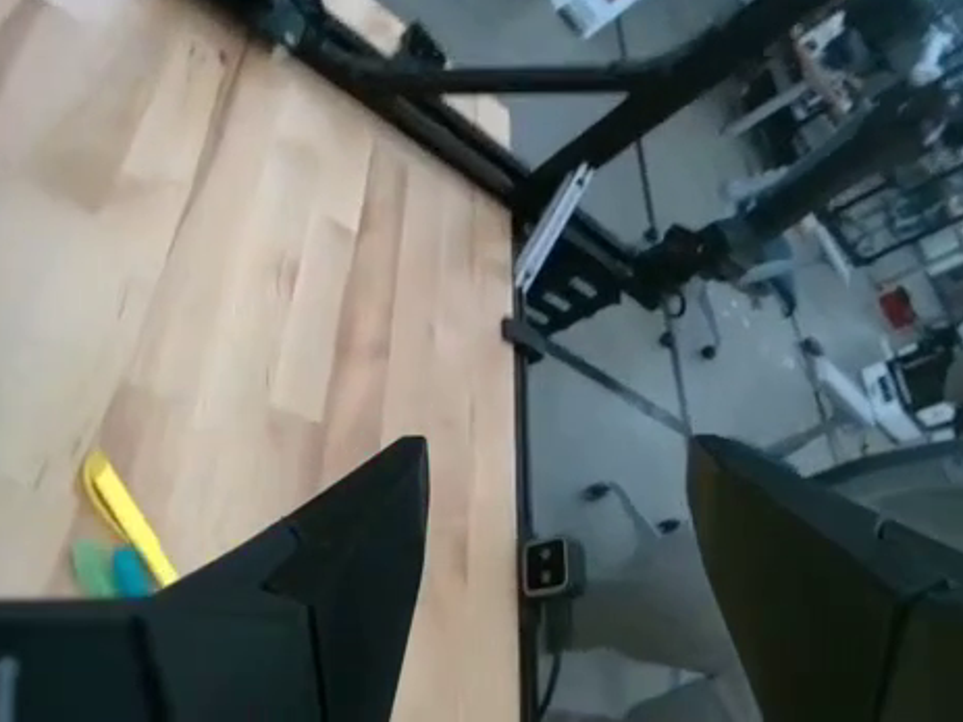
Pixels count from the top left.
**Question:** Are the gripper fingertips closer than 70 cm to the yellow marker? (Y/N)
**Answer:** Y

